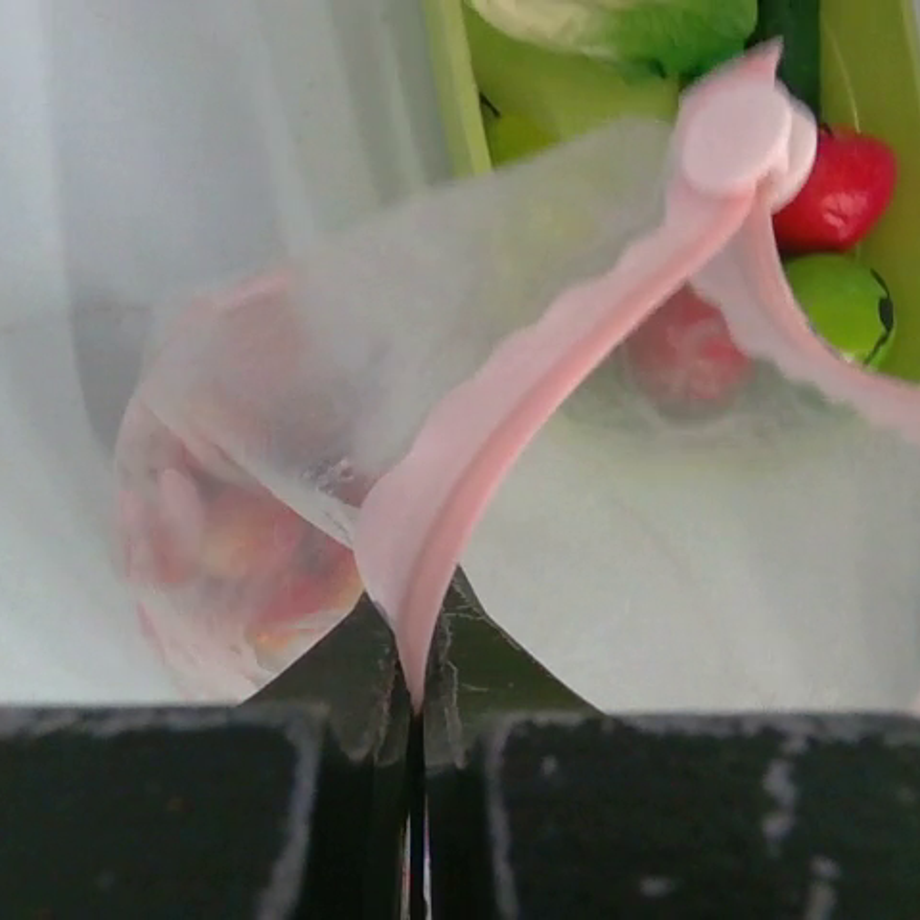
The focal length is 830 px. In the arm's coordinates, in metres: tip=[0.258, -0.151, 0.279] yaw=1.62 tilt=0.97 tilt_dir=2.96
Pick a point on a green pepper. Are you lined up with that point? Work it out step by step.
Green pepper: pixel (840, 307)
Spot straight below the gripper: (251, 533)
Gap right in the image: about 0.299 m
Gap up in the image: about 0.118 m
Image right, in the arm's axes = (cos(yaw), sin(yaw)) = (cos(1.62), sin(1.62)) = (-0.049, 0.999)
Image up, in the arm's axes = (-sin(yaw), cos(yaw)) = (-0.999, -0.049)
Move = gap right * image right + gap up * image up = 0.299 * (-0.049, 0.999) + 0.118 * (-0.999, -0.049) = (-0.133, 0.293) m
New position = tip + move = (0.258, -0.151) + (-0.133, 0.293) = (0.125, 0.142) m
Distance to move = sqrt((-0.133)^2 + 0.293^2) = 0.322 m
Lined up (within 0.02 m)? 0.322 >= 0.02, so no
